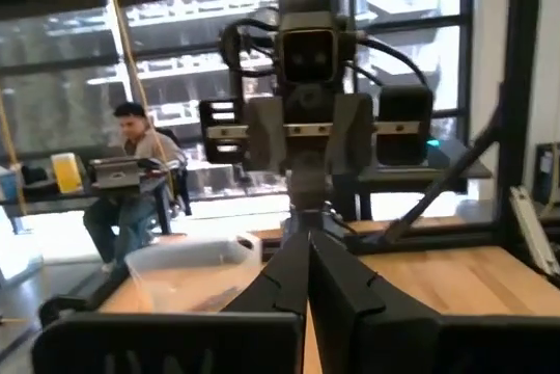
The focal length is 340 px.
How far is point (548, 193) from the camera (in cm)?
286.9
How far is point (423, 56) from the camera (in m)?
3.14
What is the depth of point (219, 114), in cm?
28.4
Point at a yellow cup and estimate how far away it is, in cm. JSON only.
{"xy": [63, 160], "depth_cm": 185.6}
